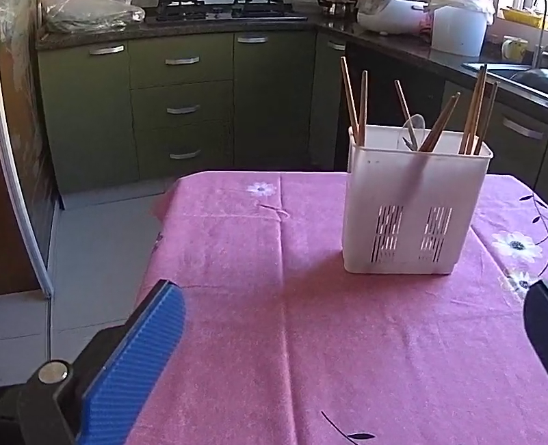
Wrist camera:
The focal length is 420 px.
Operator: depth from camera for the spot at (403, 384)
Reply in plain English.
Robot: Seen from the camera, the spot at (403, 384) lies at a depth of 34.2 cm.
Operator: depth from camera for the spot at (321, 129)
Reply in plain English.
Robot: Seen from the camera, the spot at (321, 129) lies at a depth of 197.7 cm.
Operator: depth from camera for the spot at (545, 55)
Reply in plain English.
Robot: Seen from the camera, the spot at (545, 55) lies at a depth of 115.7 cm.
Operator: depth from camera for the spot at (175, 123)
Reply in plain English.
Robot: Seen from the camera, the spot at (175, 123) lies at a depth of 183.5 cm.
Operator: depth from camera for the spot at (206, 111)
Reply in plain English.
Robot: Seen from the camera, the spot at (206, 111) lies at a depth of 185.8 cm.
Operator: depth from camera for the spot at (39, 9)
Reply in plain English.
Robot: Seen from the camera, the spot at (39, 9) lies at a depth of 145.4 cm.
